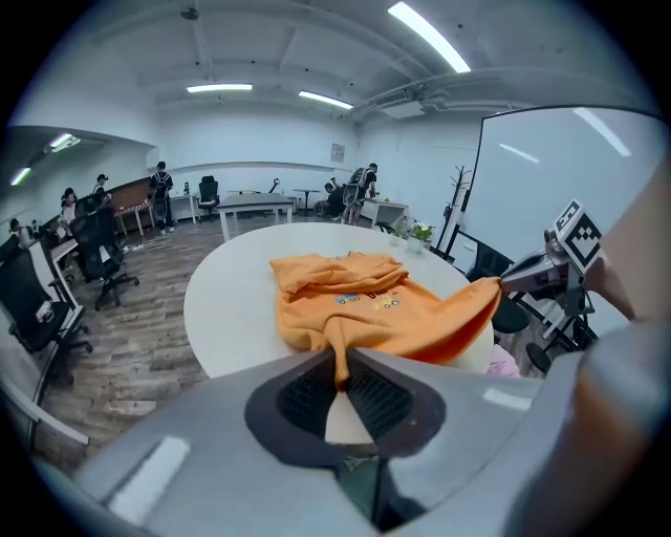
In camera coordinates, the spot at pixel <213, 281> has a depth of 0.35 metres.
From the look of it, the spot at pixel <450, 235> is 2.58 metres from the camera.
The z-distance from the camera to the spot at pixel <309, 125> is 3.48 metres.
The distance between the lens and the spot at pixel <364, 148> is 4.15 metres.
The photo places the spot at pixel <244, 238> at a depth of 0.62 metres.
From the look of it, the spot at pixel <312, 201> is 4.87 metres from the camera.
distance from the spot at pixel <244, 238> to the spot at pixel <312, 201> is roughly 4.76 metres
